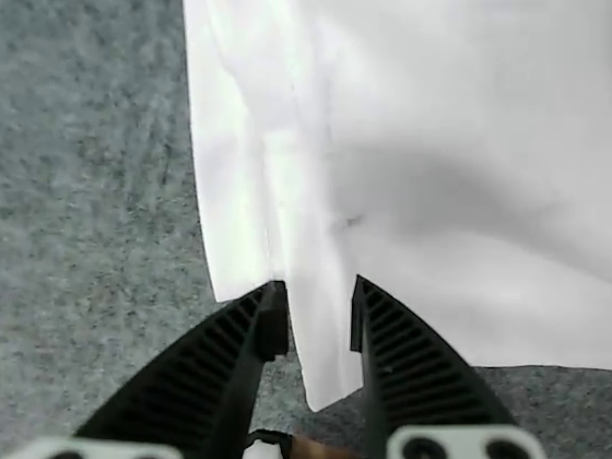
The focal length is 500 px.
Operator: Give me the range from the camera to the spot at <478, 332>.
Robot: 18 cm
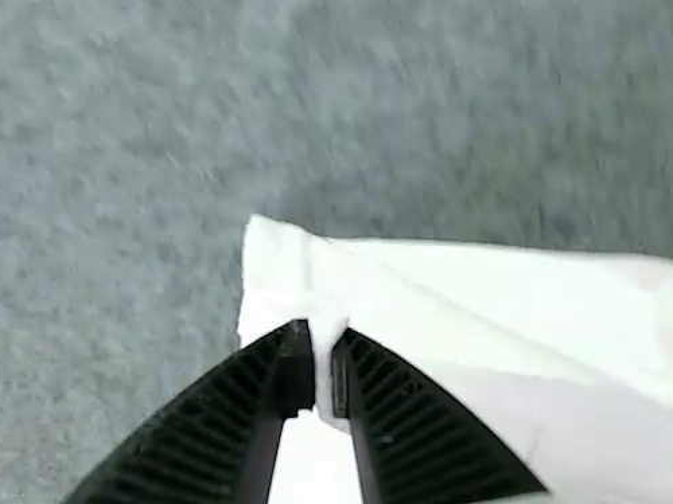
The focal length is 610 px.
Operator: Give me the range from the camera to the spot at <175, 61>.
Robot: 24 cm
